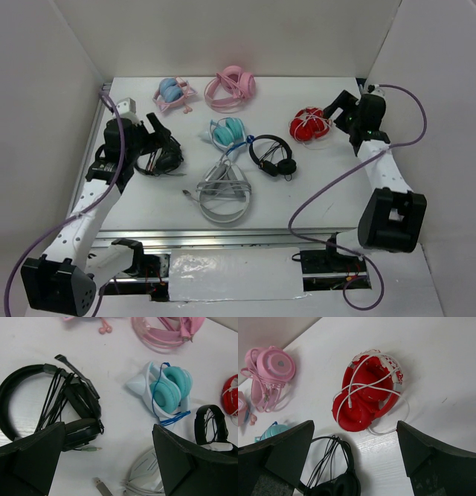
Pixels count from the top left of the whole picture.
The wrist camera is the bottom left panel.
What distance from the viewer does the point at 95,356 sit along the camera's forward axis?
1.301ft

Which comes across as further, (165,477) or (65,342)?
(65,342)

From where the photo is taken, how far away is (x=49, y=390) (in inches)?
11.42

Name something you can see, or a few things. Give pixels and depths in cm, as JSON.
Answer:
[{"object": "red headphones", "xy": [237, 395], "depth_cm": 50.2}]

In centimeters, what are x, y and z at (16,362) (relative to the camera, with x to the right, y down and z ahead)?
(-20.8, -9.0, 32.3)

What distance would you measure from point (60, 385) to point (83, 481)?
0.202 m

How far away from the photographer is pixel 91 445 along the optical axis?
34.9 centimetres

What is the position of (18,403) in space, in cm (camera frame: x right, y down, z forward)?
(-19.5, -0.7, 30.8)

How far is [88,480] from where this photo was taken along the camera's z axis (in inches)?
13.08

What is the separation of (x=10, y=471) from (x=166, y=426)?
1.215ft

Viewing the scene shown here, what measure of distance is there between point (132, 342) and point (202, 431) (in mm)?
296

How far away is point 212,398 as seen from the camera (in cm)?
53.6

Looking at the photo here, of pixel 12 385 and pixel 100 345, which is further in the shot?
pixel 100 345

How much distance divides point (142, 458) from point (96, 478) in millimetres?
107

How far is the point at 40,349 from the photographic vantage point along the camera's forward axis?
347 mm

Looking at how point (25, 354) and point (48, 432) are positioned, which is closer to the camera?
point (48, 432)

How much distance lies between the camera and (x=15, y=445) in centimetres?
8.9

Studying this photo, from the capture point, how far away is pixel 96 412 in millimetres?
299
